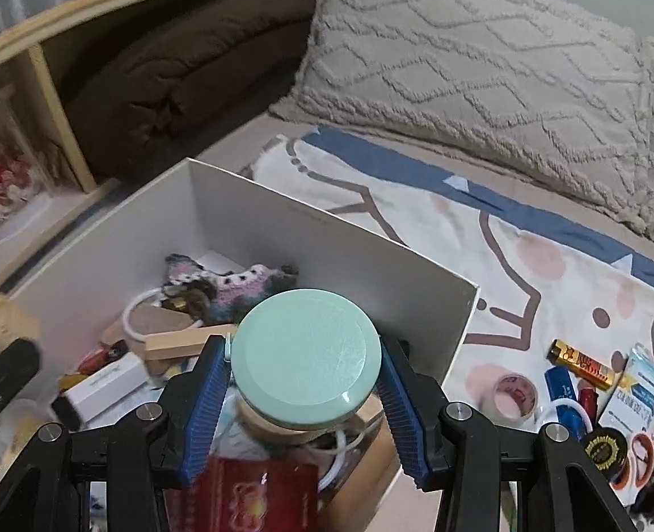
Question: Please tell me the depth of pixel [190, 418] as seen from the camera. I need it in m. Reply in plain English.
Answer: The camera's distance to pixel [190, 418] comes out to 0.073 meters.

Question: Of pixel [545, 245] and pixel [527, 410], which is a longer way from the camera? Reply in plain English.
Answer: Between pixel [545, 245] and pixel [527, 410], the more distant from the lens is pixel [545, 245].

Question: From the camera, how far is pixel [275, 141] (m)? Reply in plain English.
Answer: Pixel [275, 141] is at a depth of 0.444 meters.

Question: Who's farther from the camera here, pixel [543, 384] or pixel [313, 424]? Reply in plain English.
Answer: Of the pair pixel [543, 384] and pixel [313, 424], the one farther out is pixel [543, 384].

Question: distance from camera to pixel [437, 171] (m)? Reply in plain English.
Answer: The depth of pixel [437, 171] is 0.442 meters.

Question: Find the real distance, not the image one, between pixel [527, 410] and pixel [313, 424]. I need it in m. Reply in plain English.
Answer: Between pixel [527, 410] and pixel [313, 424], the distance is 0.224 meters.

Question: How much distance lies between pixel [545, 245] and pixel [275, 141], point to point (m)? Reply in plain English.
Answer: The 3D distance between pixel [545, 245] and pixel [275, 141] comes to 0.361 meters.

